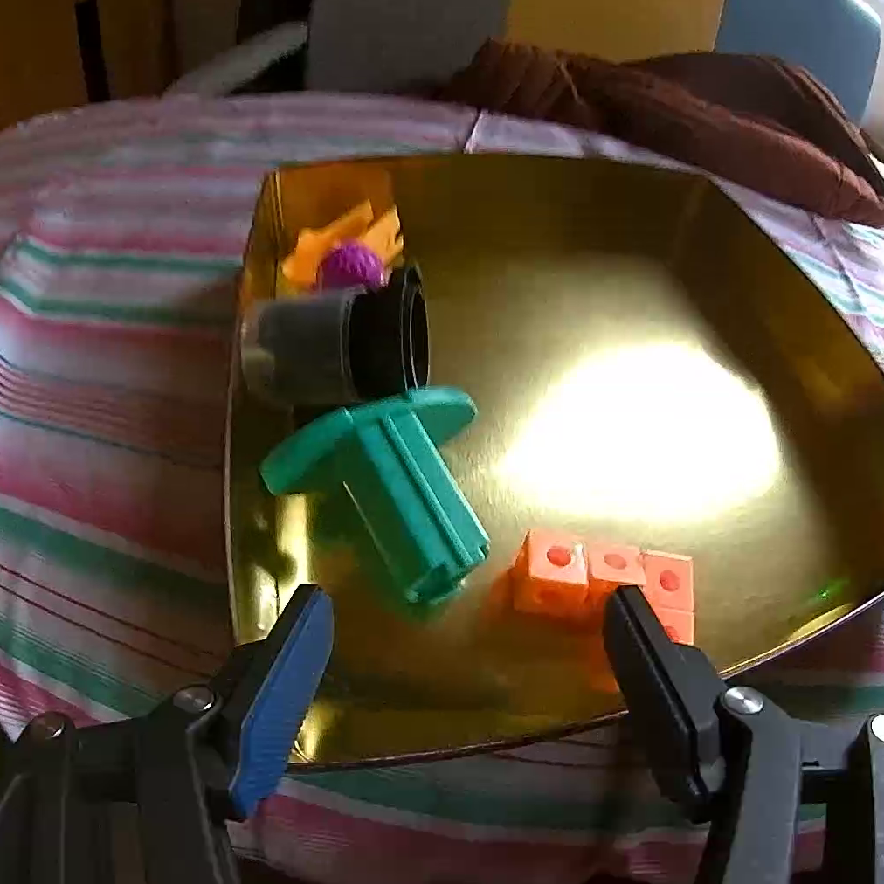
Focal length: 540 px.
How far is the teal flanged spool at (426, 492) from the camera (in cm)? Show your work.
Real size ≈ 6.2 cm
Edge pixels: (331, 412), (489, 544)
Size in pixels = √((489 − 331)² + (544 − 412)²) = 206 px
Distance = focal length × real size / size in pixels = 540 × 6.2 / 206 = 16.3 cm
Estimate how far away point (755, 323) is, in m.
0.286
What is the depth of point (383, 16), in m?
0.745
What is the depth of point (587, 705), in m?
0.165
